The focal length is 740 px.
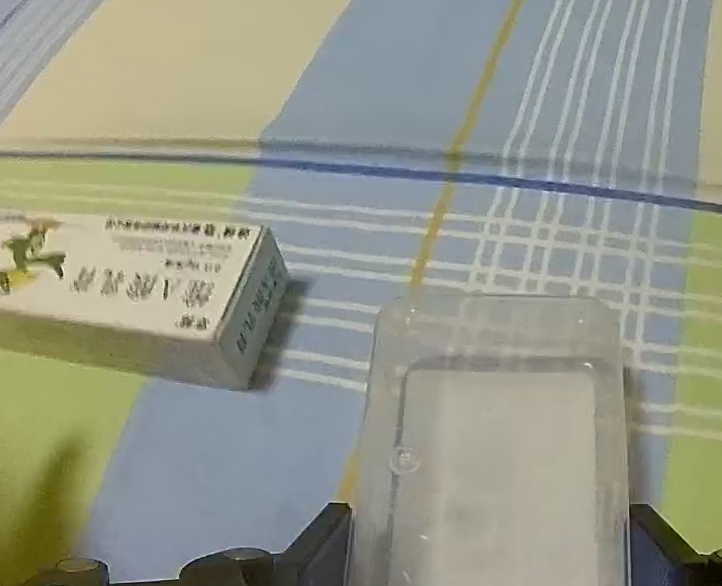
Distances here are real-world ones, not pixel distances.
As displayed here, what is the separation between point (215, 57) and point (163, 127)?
0.139 feet

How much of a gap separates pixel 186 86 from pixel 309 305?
0.13m

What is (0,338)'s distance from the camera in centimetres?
23.3

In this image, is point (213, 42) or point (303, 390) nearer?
point (303, 390)

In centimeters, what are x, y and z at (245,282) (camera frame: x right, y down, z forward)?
(-3.1, -0.3, 20.1)

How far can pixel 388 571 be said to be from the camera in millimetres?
147

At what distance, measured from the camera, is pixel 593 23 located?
0.27 meters

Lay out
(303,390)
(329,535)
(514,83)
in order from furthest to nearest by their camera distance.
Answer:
(514,83) → (303,390) → (329,535)

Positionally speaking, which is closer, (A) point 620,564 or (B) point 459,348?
(A) point 620,564

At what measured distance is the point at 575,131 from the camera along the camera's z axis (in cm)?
23.6

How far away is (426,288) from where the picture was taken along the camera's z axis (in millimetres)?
214

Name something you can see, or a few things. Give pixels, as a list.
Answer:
- clear rectangular plastic case [490,484]

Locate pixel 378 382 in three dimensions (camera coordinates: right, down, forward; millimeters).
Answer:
(4, 21, 181)

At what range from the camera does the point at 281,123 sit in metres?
0.27

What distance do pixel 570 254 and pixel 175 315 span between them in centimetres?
11.1

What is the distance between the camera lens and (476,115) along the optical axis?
9.81 inches

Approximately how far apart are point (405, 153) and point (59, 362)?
0.430ft

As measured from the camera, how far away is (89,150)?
290 millimetres
